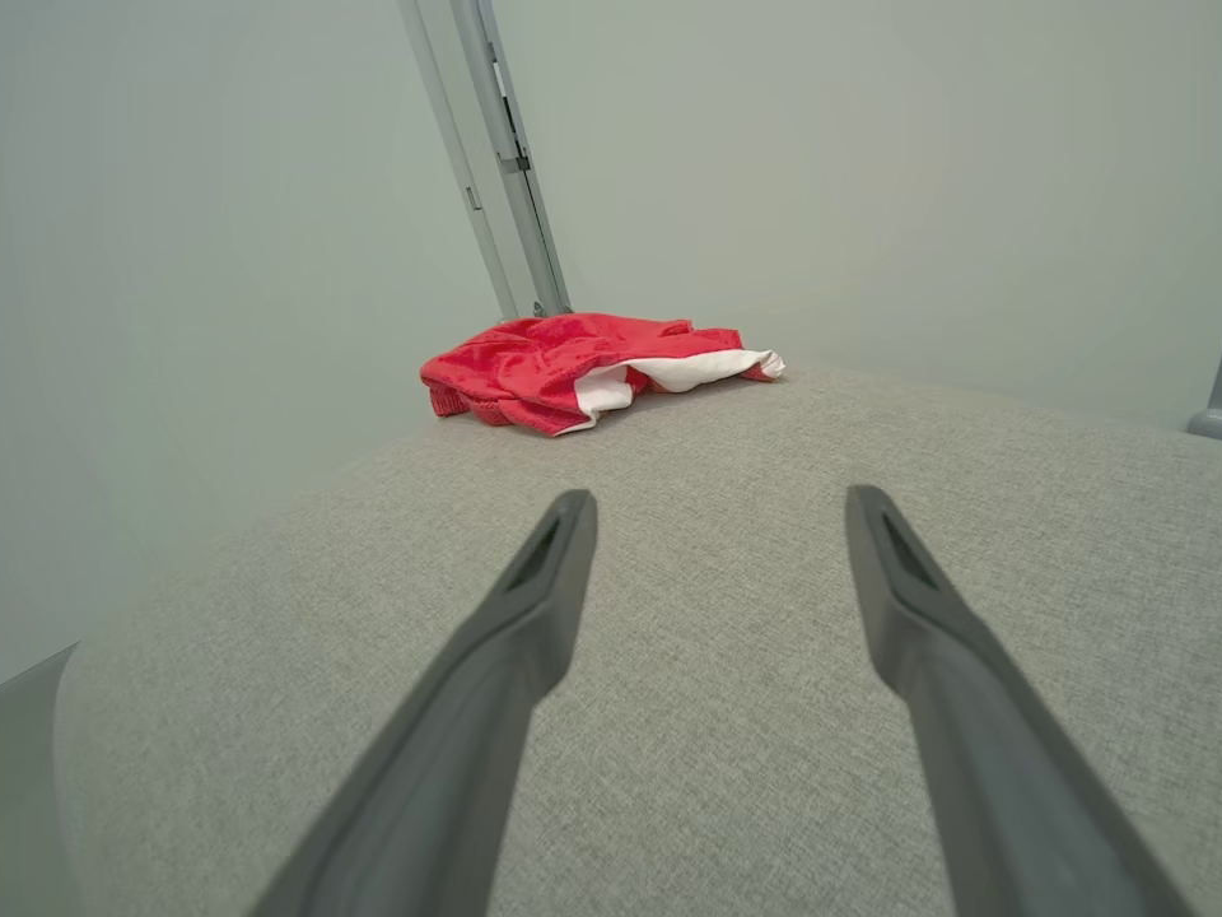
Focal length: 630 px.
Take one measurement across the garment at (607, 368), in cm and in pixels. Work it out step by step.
Physical size: about 27.3 cm
Edge pixels: (431, 389), (771, 350)
Apparent size = sqrt((771 - 431)^2 + (389 - 350)^2) = 342 px
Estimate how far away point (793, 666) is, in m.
0.23
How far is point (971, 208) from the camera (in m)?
0.63
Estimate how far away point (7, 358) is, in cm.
68.7
